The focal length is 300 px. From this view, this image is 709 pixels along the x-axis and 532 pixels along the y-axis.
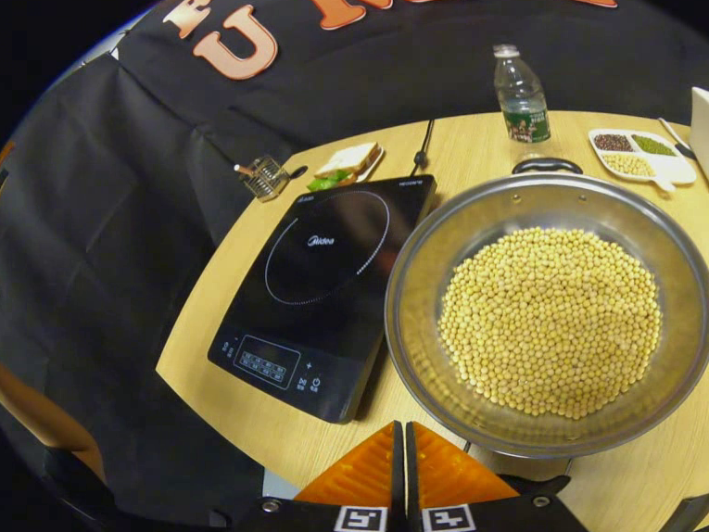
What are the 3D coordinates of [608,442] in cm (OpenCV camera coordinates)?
(13.5, 10.6, 8.7)

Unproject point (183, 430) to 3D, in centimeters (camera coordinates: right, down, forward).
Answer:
(-54.2, 52.4, 64.9)

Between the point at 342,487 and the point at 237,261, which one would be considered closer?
the point at 342,487

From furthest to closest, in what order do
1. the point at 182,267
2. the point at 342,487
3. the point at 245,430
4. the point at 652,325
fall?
the point at 182,267 > the point at 245,430 > the point at 652,325 > the point at 342,487

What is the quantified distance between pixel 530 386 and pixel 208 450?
97.3cm

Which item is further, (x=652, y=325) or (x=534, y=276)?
(x=534, y=276)

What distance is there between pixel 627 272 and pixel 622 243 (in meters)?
0.034

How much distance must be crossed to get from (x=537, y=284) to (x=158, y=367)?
0.682m

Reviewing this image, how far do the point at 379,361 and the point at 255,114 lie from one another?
2.978 feet

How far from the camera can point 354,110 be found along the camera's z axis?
0.758m

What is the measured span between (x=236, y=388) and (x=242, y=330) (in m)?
0.102

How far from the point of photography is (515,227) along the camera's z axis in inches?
10.09

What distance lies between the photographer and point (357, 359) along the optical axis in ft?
0.791

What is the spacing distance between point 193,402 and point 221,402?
83mm

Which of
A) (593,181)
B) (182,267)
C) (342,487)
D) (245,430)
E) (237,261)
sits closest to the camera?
(342,487)

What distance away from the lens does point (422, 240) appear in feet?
0.827

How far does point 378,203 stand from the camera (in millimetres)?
358

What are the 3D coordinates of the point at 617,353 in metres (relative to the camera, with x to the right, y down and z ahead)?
(0.193, 0.069, 0.145)

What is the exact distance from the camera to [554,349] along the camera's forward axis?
18.0 centimetres

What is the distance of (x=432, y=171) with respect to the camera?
450 millimetres

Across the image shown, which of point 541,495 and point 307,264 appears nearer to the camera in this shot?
point 541,495

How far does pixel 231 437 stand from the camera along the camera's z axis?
30.0cm

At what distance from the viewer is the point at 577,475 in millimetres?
117
